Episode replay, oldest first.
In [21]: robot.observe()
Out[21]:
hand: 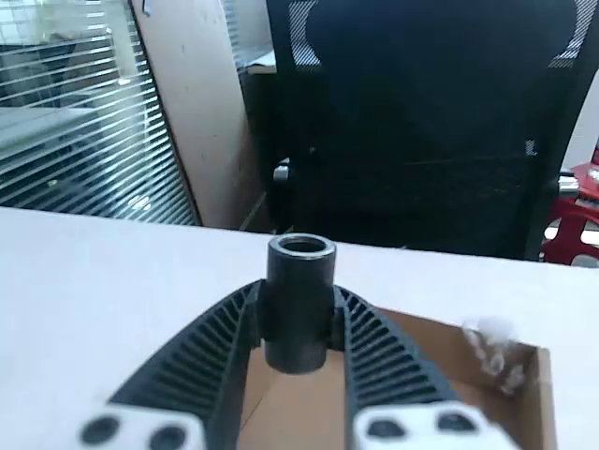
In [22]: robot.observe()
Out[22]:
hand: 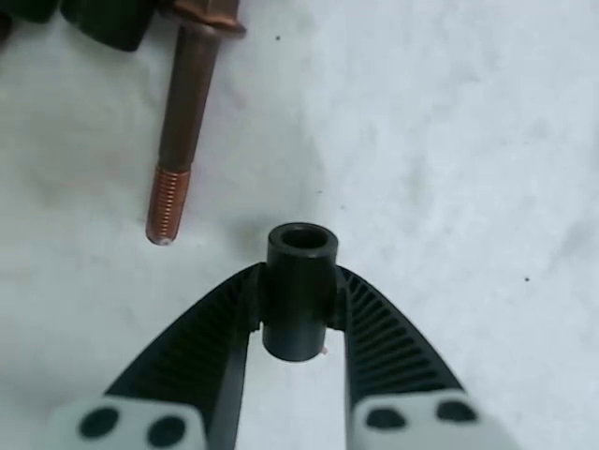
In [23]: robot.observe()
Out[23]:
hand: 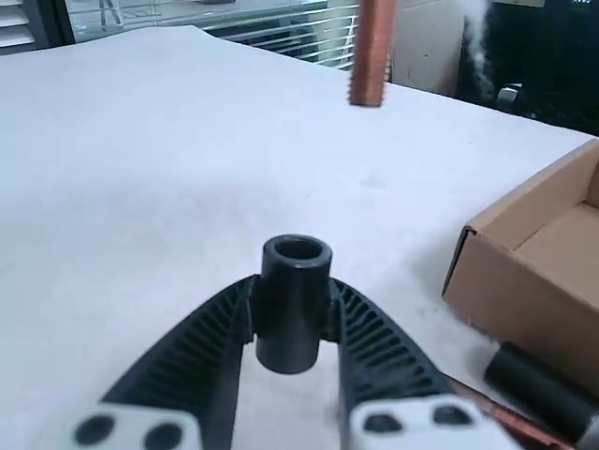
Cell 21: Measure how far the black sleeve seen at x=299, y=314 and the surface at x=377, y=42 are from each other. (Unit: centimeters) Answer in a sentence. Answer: The distance of the black sleeve seen at x=299, y=314 from the surface at x=377, y=42 is about 55 cm.
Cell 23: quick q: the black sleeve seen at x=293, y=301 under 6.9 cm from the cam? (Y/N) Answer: N
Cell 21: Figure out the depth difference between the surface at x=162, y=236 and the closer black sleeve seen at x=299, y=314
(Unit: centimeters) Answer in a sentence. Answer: Along the optical axis, the surface at x=162, y=236 is offset behind the black sleeve seen at x=299, y=314 by 36 cm.
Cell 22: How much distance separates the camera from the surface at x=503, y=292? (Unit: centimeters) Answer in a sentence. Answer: The surface at x=503, y=292 is at a depth of 15 cm.
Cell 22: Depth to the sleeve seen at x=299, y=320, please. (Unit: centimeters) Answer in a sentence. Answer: Along the camera's viewing axis, the sleeve seen at x=299, y=320 is 12 cm out.
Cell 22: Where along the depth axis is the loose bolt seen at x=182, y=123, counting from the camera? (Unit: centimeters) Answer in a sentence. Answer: The z-distance from the camera to the loose bolt seen at x=182, y=123 is 12 cm.
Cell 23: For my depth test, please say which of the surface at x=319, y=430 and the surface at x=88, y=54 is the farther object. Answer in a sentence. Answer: For the surface at x=319, y=430 versus the surface at x=88, y=54, the deeper object is the surface at x=88, y=54.
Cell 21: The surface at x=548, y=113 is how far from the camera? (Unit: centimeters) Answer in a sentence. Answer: The range from the camera to the surface at x=548, y=113 is 60 cm.
